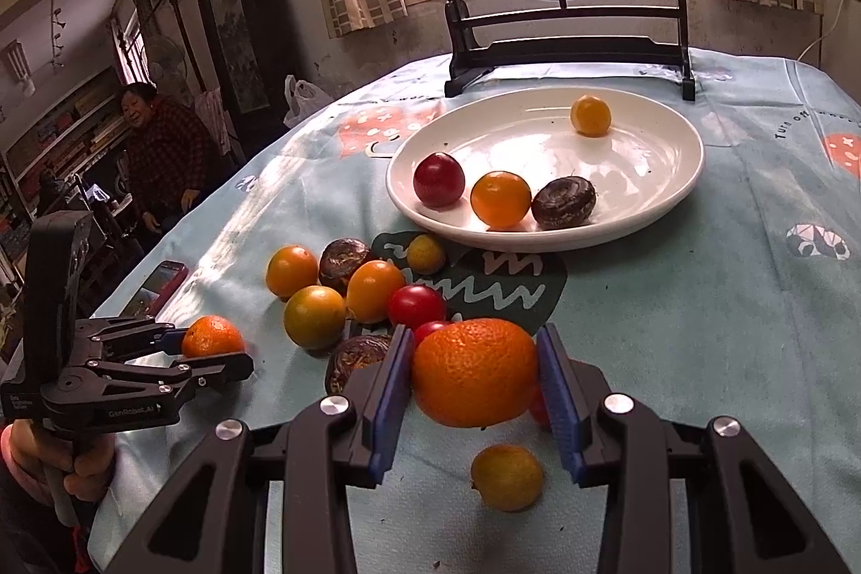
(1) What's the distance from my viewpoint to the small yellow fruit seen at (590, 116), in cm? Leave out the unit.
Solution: 32.0
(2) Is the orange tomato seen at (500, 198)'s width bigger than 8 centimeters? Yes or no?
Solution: No.
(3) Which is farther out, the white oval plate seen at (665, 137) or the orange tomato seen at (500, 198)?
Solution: white oval plate
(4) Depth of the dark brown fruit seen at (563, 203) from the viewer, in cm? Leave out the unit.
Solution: 22.4
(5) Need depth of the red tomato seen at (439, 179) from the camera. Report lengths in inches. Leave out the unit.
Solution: 10.5
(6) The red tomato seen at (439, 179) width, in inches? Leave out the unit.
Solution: 1.6
